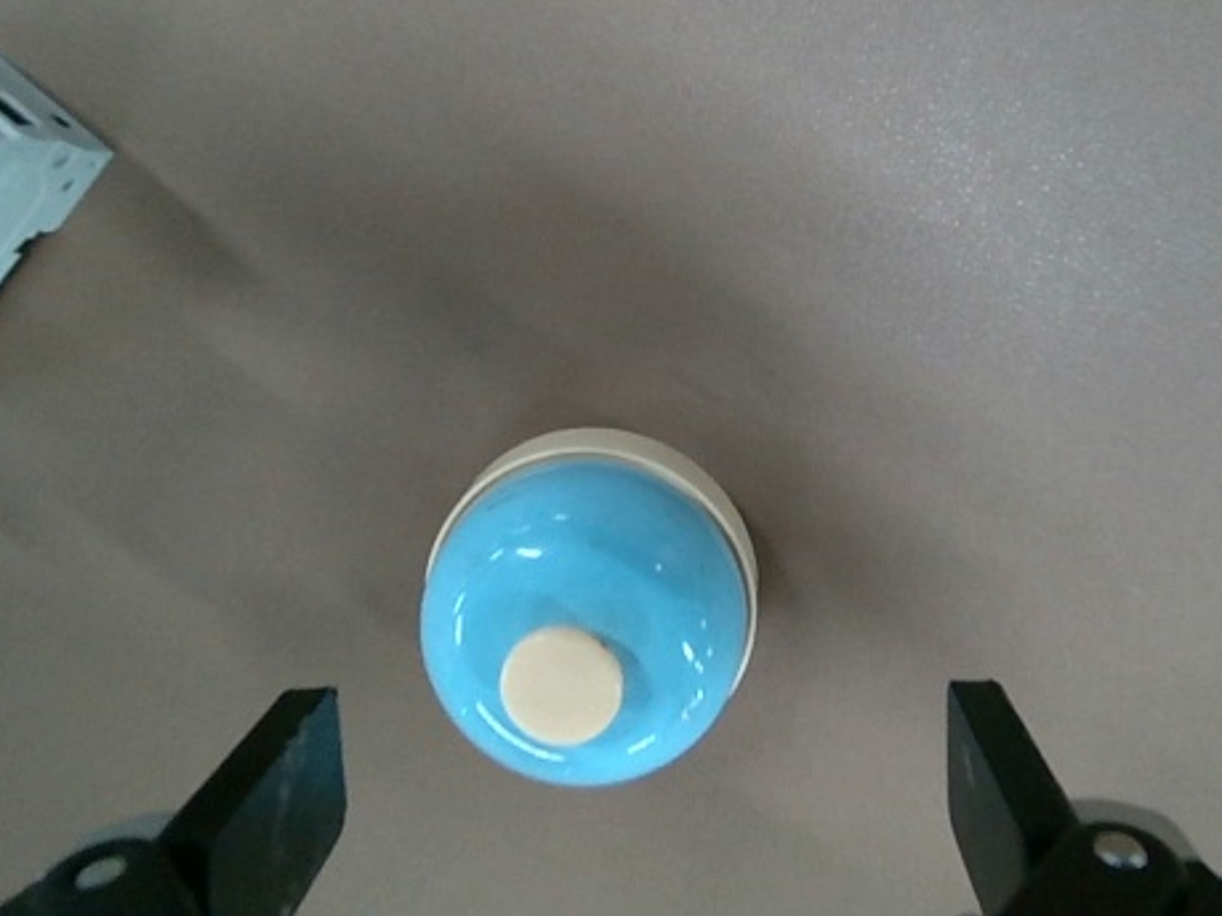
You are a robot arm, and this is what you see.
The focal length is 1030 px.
will need to grip the blue bell at pixel (576, 605), how wide is it
No need to be exact. Don't use digits.
=> Six centimetres.
What's the distance to the blue bell at pixel (576, 605) from the camera position? No need to be exact. Don't use digits.
=> Seventeen centimetres.
